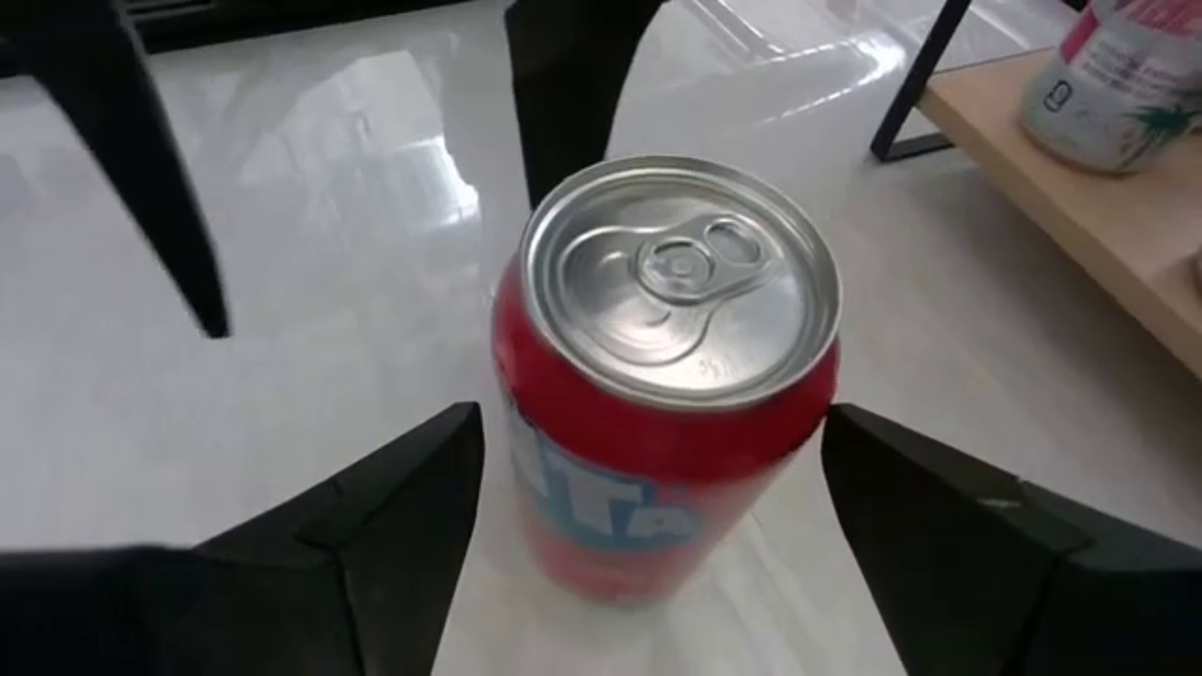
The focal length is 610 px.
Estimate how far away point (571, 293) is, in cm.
9.3
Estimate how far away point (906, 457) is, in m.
0.085
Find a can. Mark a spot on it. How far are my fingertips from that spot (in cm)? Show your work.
Where the fingertips would meet: at (656, 444), depth: about 10.9 cm
Can: at (665, 312), depth: about 9.4 cm
Forward = object depth - fingertip depth = 9.4 - 10.9 = -1.5 cm
Right of the fingertips: about 0.0 cm
Down from the fingertips: about -2.3 cm
Total distance = sqrt(forward^2 + right^2 + down^2) = sqrt((-1.5)^2 + 0.0^2 + (-2.3)^2) = 2.7 cm
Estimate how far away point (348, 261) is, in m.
0.259
